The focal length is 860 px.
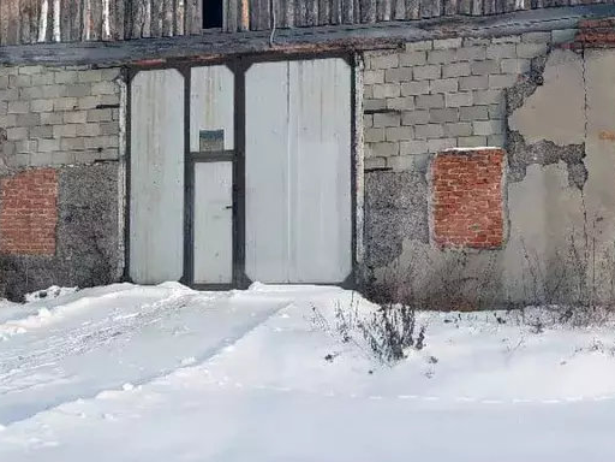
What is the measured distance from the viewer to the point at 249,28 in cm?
1157

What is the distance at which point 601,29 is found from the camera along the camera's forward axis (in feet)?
32.3

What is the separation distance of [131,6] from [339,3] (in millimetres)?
3090

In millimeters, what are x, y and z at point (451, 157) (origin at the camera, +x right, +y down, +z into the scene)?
(1779, -914, 10509)

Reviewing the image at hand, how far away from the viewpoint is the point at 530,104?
10.2 m

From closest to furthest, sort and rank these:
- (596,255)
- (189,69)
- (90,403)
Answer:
(90,403), (596,255), (189,69)

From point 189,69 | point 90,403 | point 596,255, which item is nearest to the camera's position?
point 90,403

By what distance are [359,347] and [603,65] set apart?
4.76 meters

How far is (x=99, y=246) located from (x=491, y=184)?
5534 mm

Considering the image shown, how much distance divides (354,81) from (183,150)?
103 inches

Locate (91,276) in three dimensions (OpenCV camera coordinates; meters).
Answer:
(-2.95, 0.60, 12.32)

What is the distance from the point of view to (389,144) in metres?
10.9

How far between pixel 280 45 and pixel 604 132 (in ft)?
14.4

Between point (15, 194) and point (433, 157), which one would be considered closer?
point (433, 157)

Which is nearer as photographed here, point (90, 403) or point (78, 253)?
point (90, 403)

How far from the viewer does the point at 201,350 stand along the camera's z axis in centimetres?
789

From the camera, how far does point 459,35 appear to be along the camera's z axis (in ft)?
34.4

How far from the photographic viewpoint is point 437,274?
34.5ft

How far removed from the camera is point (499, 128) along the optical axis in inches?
406

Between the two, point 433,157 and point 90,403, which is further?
point 433,157

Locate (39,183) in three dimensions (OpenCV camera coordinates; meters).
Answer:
(-3.79, -0.70, 12.65)

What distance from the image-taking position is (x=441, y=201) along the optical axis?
10.6 m

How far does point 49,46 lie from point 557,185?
739 cm
